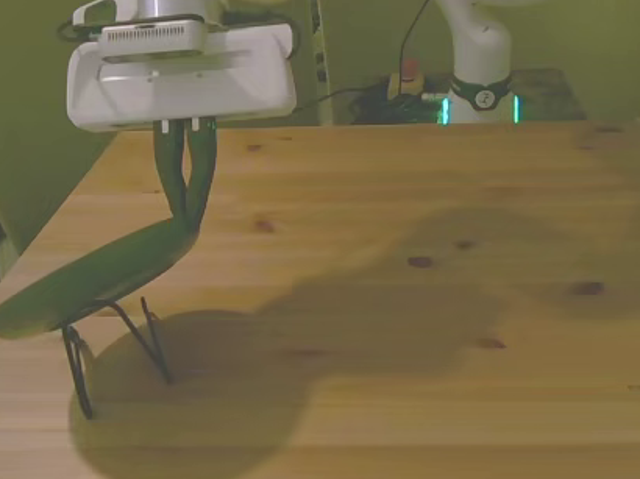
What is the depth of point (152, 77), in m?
0.54
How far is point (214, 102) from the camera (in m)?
0.53
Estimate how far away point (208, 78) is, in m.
0.53
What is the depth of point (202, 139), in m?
0.53
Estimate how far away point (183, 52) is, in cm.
53.9
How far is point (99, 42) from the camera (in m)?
0.53
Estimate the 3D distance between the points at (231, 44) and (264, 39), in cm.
3.0
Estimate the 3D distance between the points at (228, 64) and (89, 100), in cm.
12.7
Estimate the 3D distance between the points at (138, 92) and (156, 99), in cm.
1.8
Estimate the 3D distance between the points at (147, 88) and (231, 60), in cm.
7.8
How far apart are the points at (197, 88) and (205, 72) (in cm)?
1.5
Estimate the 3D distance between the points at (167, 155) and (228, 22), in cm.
13.1
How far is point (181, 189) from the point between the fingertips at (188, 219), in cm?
2.7
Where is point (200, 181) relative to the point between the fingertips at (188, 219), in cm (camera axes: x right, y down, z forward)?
1.3, -3.3, -0.6
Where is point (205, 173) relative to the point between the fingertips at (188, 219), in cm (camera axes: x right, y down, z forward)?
1.4, -4.0, 0.3
